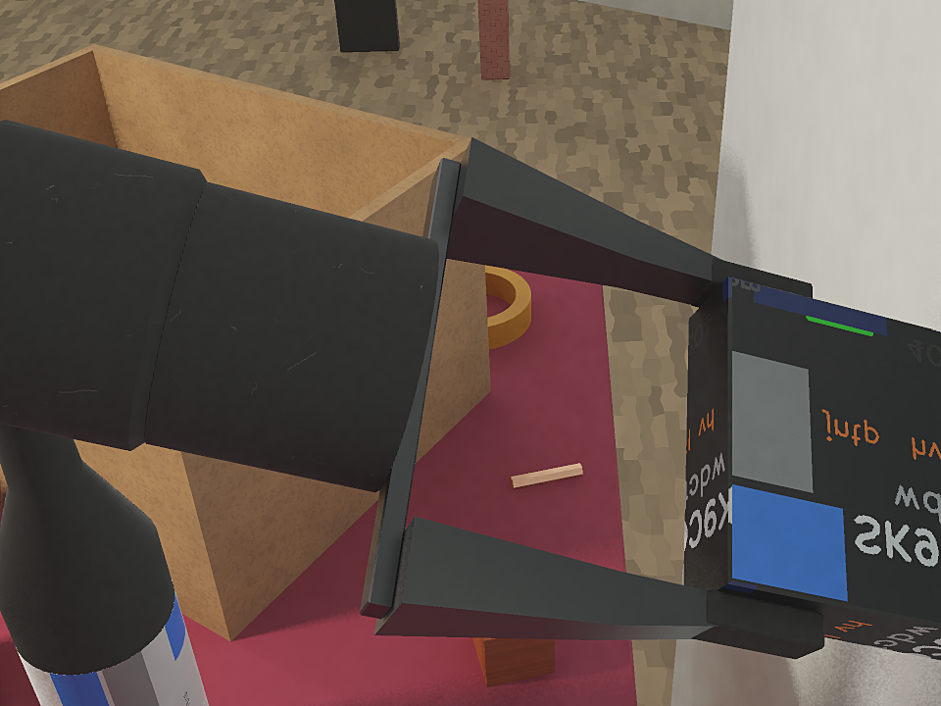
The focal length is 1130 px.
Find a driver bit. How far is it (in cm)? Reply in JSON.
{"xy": [546, 476], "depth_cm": 81.4}
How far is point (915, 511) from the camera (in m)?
0.30
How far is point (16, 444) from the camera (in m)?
0.46
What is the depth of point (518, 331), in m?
0.96
